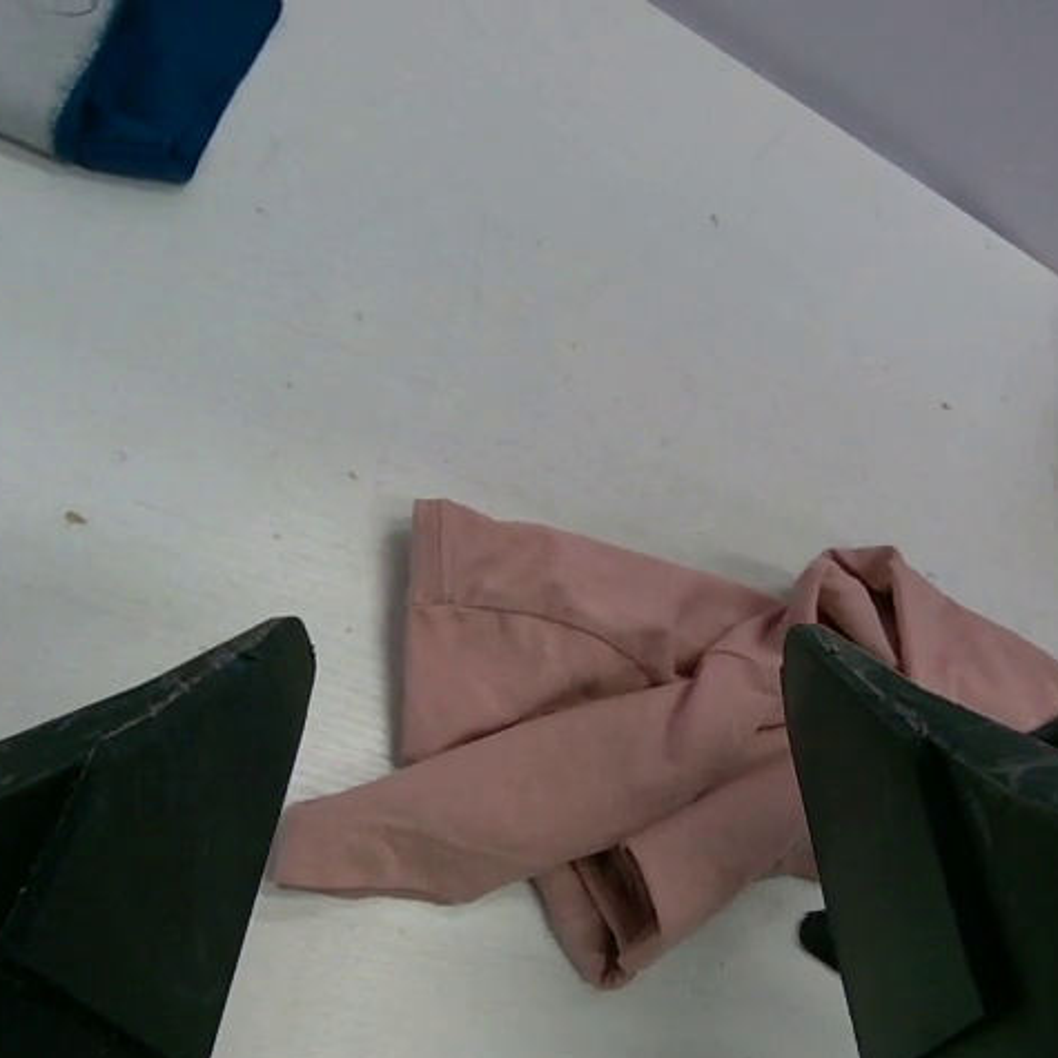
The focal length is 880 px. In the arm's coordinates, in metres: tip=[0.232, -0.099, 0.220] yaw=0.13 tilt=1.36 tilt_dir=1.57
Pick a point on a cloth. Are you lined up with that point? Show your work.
Cloth: at (593, 745)
Where the gripper would land, going straight down: (270, 804)
Offset right in the picture ~ 0.114 m
Offset up in the picture ~ 0.028 m
Picture right, in the arm's axes = (cos(yaw), sin(yaw)) = (cos(0.13), sin(0.13)) = (0.992, 0.130)
Picture up, in the arm's axes = (-sin(yaw), cos(yaw)) = (-0.130, 0.992)
Move = offset right * picture right + offset up * picture up = 0.114 * (0.992, 0.130) + 0.028 * (-0.130, 0.992) = (0.109, 0.043) m
New position = tip + move = (0.232, -0.099) + (0.109, 0.043) = (0.341, -0.056) m
Length of the move = sqrt(0.109**2 + 0.043**2) = 0.117 m
Lined up (within 0.02 m)? 0.117 >= 0.02, so no
